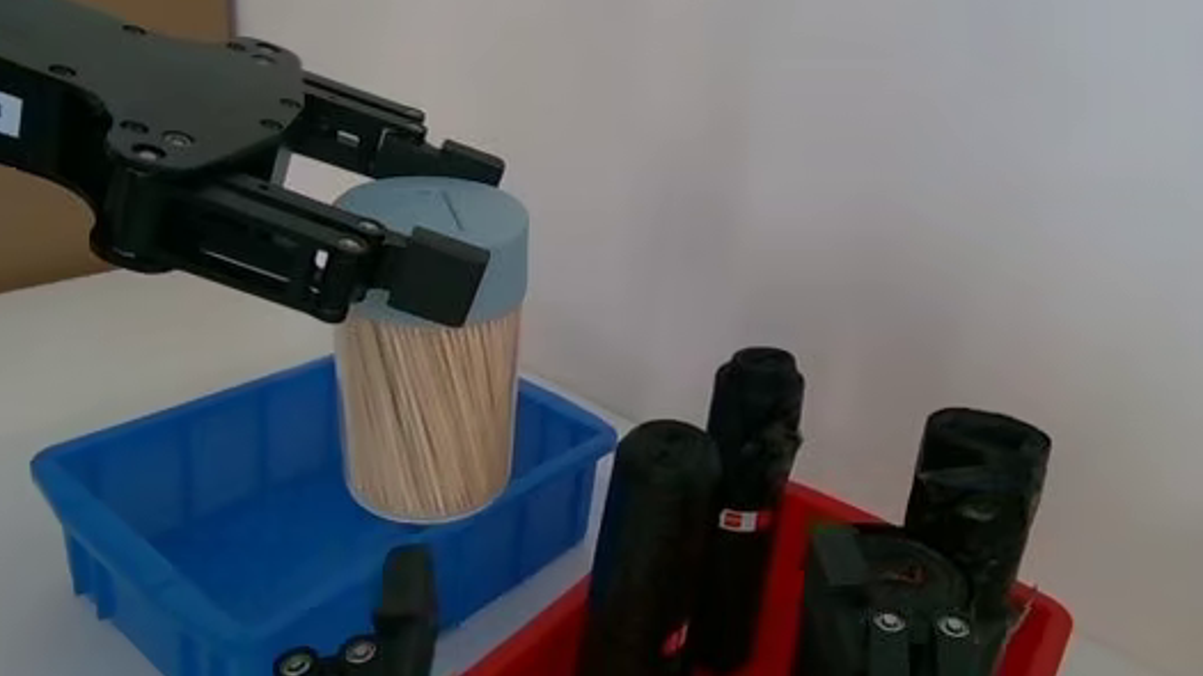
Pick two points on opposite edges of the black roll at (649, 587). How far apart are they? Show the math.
Physical size ≈ 3.7 cm
Opposite edges: (591, 580), (696, 594)
Size in the image = √((696 − 591)² + (594 − 580)²) = 106 px
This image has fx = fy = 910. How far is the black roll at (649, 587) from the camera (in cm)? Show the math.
Distance from the camera = focal length × physical size / size in the image = 910 × 3.7 / 106 = 31.8 cm
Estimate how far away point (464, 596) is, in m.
0.441
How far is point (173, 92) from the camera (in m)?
0.199
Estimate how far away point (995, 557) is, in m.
0.344
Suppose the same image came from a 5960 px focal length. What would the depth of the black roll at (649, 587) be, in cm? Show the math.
Distance from the camera = focal length × physical size / size in the image = 5960 × 3.7 / 106 = 208.0 cm
